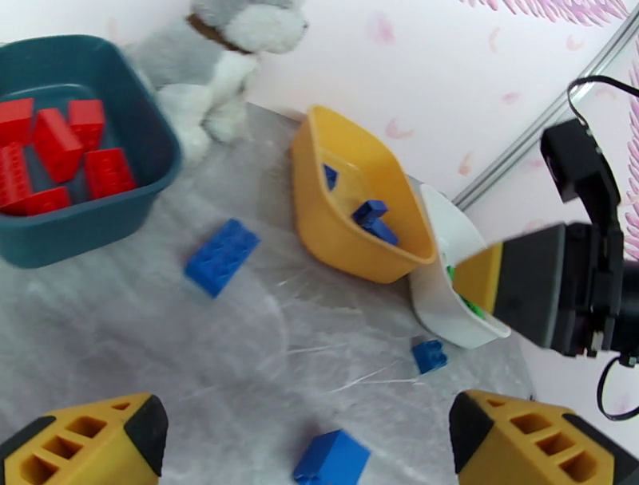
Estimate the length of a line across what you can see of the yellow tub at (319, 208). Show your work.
Physical span ≈ 21.4 cm
Edges: (308, 115), (390, 282)
Apparent span = √((390 - 308)² + (282 - 115)²) = 186 px
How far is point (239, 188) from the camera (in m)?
0.333
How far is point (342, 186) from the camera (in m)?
0.455
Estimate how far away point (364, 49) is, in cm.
42.7
